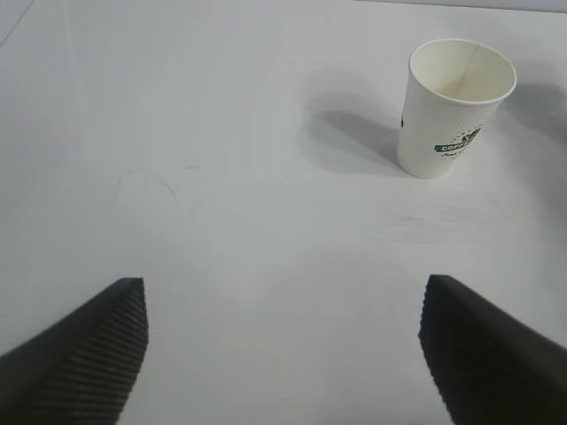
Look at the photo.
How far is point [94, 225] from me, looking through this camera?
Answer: 0.407 meters.
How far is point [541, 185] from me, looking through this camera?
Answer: 0.458 meters.
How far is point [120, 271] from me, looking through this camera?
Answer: 0.380 meters.
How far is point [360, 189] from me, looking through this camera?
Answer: 0.444 meters.
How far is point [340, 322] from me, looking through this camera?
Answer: 0.359 meters.
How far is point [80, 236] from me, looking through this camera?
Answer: 0.399 meters.
